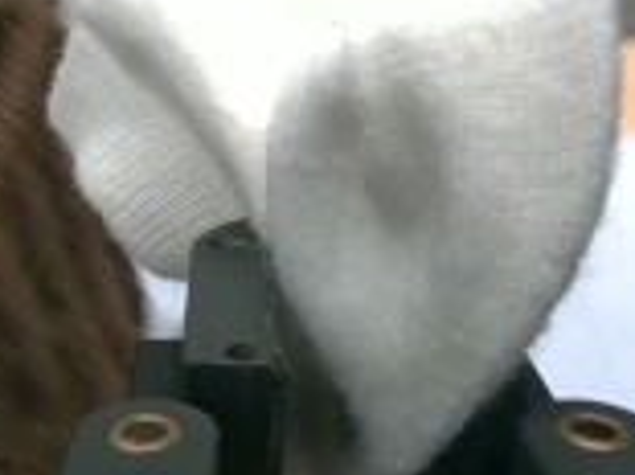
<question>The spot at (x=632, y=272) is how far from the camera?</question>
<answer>289mm, roughly.</answer>
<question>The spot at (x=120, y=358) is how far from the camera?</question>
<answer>246mm, roughly.</answer>
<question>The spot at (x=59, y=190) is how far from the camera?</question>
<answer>198mm, roughly.</answer>
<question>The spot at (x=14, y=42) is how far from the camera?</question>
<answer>213mm, roughly.</answer>
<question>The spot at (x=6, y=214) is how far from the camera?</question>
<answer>165mm, roughly.</answer>
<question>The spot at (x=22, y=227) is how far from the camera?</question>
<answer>174mm, roughly.</answer>
